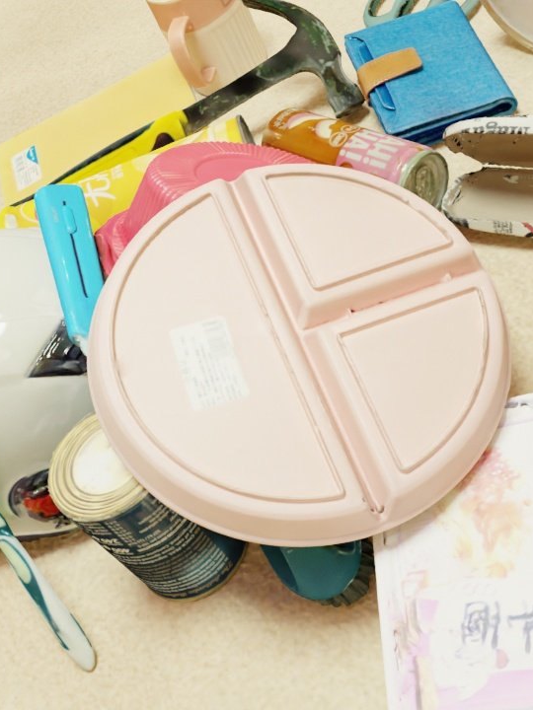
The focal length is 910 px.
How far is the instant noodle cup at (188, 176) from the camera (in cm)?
60.4
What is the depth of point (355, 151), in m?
0.653
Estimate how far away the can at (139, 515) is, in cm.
51.9
